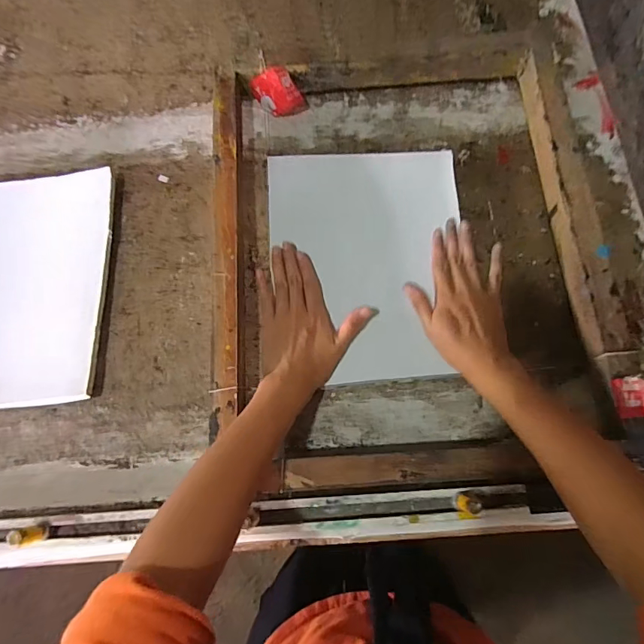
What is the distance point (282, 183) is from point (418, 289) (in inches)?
7.89

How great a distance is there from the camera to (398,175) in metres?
0.50

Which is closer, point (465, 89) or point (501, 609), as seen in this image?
point (465, 89)

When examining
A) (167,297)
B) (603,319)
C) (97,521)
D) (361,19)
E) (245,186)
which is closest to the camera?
(97,521)

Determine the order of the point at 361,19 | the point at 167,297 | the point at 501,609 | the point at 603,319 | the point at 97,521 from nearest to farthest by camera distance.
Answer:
the point at 97,521 < the point at 603,319 < the point at 167,297 < the point at 361,19 < the point at 501,609

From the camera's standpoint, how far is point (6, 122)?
575 millimetres

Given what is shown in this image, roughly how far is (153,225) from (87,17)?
1.159ft

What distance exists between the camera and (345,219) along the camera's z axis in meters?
0.50

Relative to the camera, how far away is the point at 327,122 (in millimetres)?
569

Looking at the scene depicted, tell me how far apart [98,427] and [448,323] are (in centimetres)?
37.4

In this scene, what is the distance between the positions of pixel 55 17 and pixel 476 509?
81.7 centimetres

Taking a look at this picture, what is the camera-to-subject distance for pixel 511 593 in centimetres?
113.3

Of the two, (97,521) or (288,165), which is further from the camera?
(288,165)

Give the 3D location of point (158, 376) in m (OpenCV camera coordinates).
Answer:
(-0.175, 0.058, 0.466)

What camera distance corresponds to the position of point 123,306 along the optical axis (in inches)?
19.45

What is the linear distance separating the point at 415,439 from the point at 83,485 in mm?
338

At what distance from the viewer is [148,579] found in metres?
0.24

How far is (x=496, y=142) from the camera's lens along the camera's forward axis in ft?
1.80

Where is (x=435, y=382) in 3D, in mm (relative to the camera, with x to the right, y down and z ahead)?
(118, 63, 455)

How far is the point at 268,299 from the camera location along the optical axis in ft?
1.52

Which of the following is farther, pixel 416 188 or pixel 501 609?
pixel 501 609

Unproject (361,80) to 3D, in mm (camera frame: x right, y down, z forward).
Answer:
(50, -301, 558)

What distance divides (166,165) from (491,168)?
0.40m
